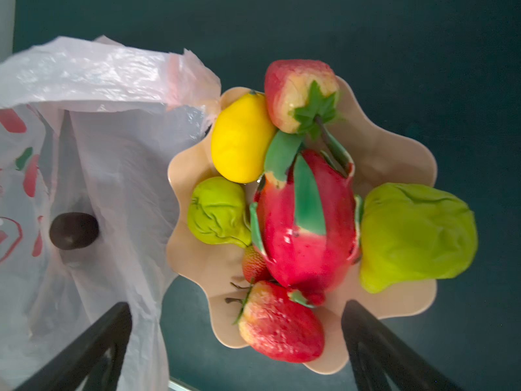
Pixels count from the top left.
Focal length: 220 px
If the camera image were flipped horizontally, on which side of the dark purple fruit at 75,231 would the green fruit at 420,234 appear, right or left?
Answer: Left.
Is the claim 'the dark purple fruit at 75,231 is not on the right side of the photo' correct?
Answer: Yes.
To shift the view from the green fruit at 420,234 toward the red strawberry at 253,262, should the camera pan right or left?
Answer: Left.
